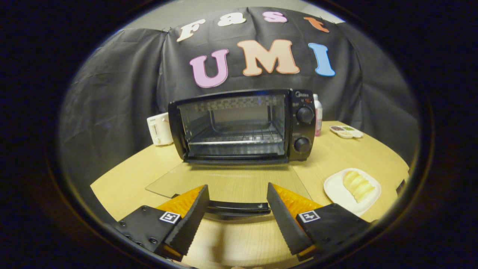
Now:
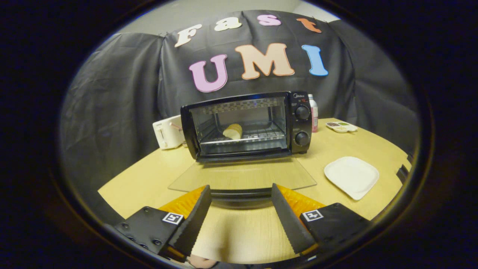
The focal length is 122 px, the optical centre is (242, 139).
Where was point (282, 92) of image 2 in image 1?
[282, 90]
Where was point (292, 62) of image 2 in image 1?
[297, 59]
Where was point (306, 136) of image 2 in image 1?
[306, 143]
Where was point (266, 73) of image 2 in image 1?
[269, 70]
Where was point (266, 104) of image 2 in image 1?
[264, 102]
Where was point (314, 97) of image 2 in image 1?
[320, 98]
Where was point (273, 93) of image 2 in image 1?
[272, 91]
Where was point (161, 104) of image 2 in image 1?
[159, 99]
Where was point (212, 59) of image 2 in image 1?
[213, 54]
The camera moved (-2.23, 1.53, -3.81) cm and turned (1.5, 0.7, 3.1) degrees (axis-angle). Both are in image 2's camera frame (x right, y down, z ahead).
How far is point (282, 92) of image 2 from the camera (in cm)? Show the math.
In image 1: (282, 90)
Lens distortion: too large to triangulate
Depth by eye ~ 26.8 cm
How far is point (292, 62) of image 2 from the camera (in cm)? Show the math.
In image 1: (297, 59)
Lens distortion: too large to triangulate
Depth by eye ~ 59.2 cm
